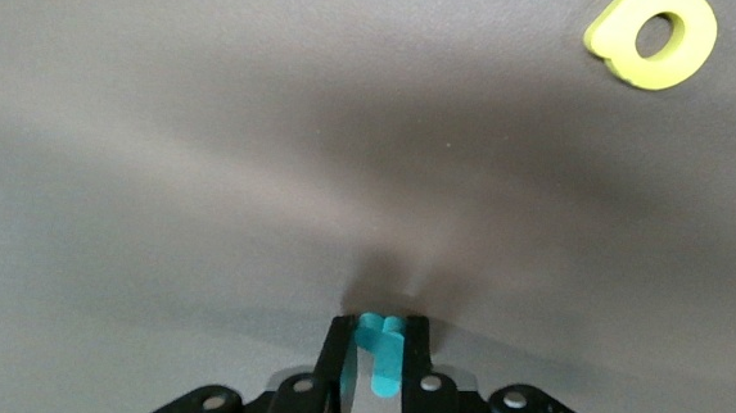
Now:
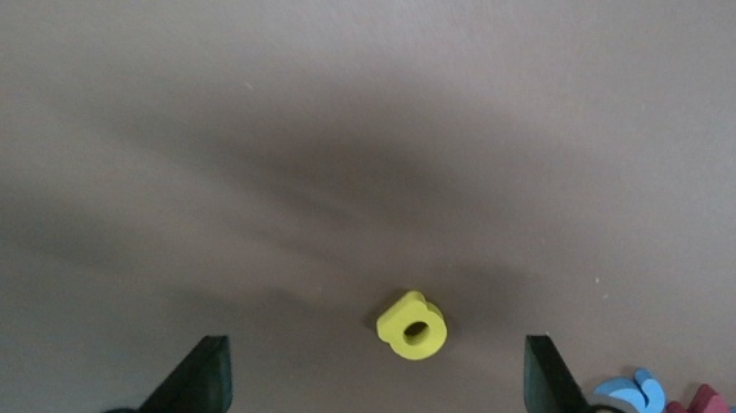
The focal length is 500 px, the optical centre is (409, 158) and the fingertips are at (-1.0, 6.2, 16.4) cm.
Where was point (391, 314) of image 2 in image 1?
[610, 9]
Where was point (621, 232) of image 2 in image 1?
out of view
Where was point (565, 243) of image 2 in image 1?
out of view
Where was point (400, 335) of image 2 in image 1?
[629, 43]
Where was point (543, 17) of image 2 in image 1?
out of view
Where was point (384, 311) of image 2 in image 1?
[601, 10]
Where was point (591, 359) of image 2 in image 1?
out of view
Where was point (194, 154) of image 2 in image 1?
out of view
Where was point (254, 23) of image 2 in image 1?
out of view
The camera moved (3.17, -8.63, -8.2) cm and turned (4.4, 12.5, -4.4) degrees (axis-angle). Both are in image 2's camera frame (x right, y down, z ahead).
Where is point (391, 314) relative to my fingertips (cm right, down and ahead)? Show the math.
In image 1: (610, 9)
Lens distortion: small
Corrected for the turn = (610, 9) rotated by (-4.4, -12.5, 4.4) degrees = (498, 68)
Parallax in y = 68 - 314 = -246 px
Pixels from centre = 68 - 158 = -90 px
Depth = (focal length * move down - pixels from centre * move ahead) / parallax = (500 * (-8.63) - (-90) * (-8.2)) / (-246) = (-4315 - 738) / (-246) = -5053 / (-246) = 20.5 cm
Right of the camera = (x - centre x) * depth / focal length = (391 - 409) * 20.5 / 500 = -0.7 cm
Down from the camera = (y - centre y) * depth / focal length = (314 - 158) * 20.5 / 500 = 6.4 cm
From the fingertips = (right, down, depth) - fingertips = (-0.7, 6.4, 20.5) - (-1.0, 6.2, 16.4) = (0.3, 0.2, 4.1) cm
If I closed now, would that point be between the fingertips? no
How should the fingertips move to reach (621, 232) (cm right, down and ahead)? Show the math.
In image 1: out of view, so can't triangulate
Estimated depth: about 21.1 cm
Right of the camera = (x - centre x) * depth / focal length = (621 - 409) * 21.1 / 500 = 8.9 cm
Down from the camera = (y - centre y) * depth / focal length = (232 - 158) * 21.1 / 500 = 3.1 cm
From the fingertips = (right, down, depth) - fingertips = (8.9, 3.1, 21.1) - (-1.0, 6.2, 16.4) = (9.9, -3.1, 4.7) cm
If I closed now, would that point be between the fingertips? no
